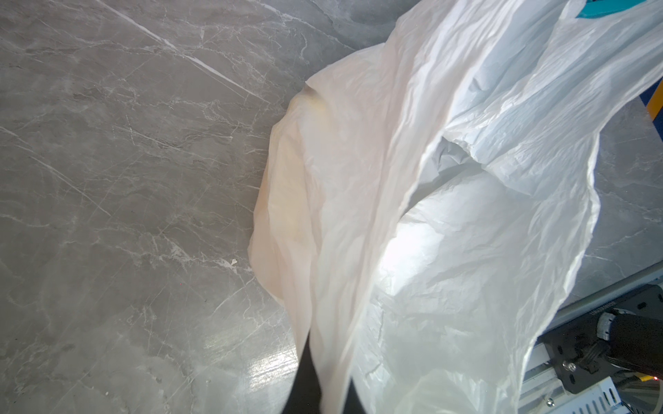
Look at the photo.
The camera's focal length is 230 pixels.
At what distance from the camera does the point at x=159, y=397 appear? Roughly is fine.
Close to 0.25 metres.
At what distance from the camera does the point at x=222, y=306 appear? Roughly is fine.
Close to 0.28 metres.
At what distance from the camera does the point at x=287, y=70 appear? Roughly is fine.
Close to 0.34 metres.
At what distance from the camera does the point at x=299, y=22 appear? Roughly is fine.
Close to 0.35 metres.
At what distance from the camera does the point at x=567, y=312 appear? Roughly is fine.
Close to 0.32 metres.
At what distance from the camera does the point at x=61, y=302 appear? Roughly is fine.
Close to 0.26 metres.
